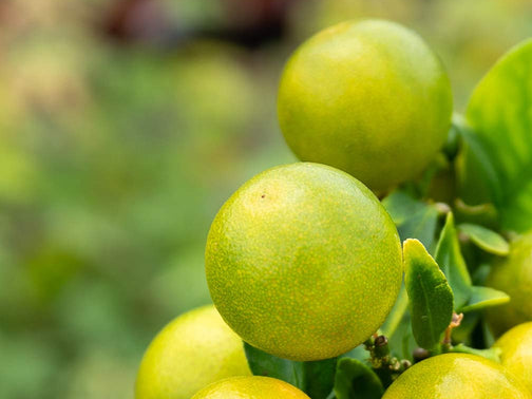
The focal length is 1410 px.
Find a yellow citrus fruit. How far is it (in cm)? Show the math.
Location: (303, 261)
Edge pixels: (233, 195), (375, 330)
Size in pixels = √((375 - 233)² + (330 - 195)²) = 196 px
Physical size ≈ 3.2 cm
Depth = focal length · physical size / size in pixels = 1410 · 3.2 / 196 = 23.0 cm
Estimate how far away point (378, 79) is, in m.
0.262
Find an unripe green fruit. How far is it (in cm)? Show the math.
Location: (366, 100)
Edge pixels: (282, 77), (449, 126)
Size in pixels = √((449 - 282)² + (126 - 77)²) = 174 px
Physical size ≈ 3.3 cm
Depth = focal length · physical size / size in pixels = 1410 · 3.3 / 174 = 26.7 cm
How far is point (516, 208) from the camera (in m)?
0.296
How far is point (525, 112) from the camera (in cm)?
28.8
